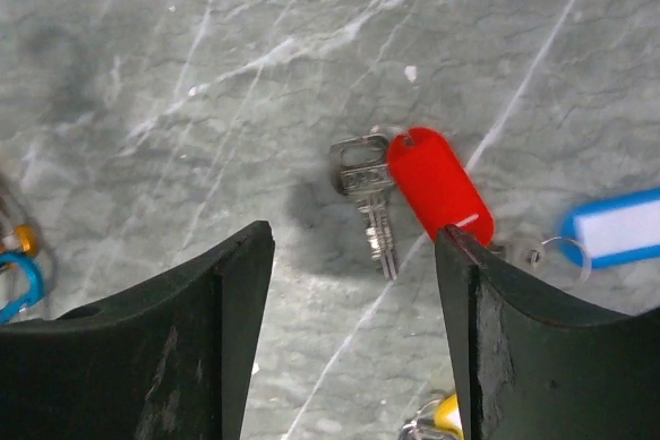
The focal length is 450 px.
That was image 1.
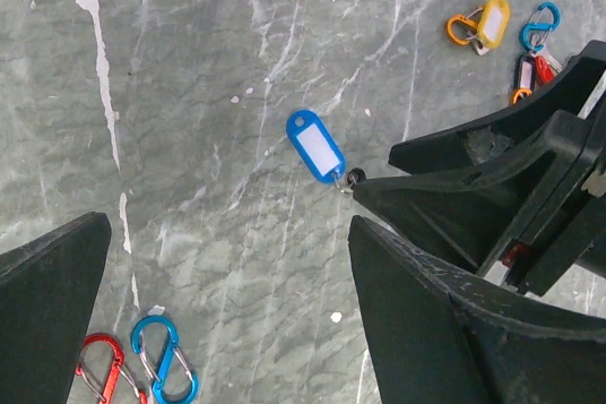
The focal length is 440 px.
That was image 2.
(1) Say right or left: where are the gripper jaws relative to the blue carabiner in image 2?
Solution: right
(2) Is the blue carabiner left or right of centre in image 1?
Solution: left
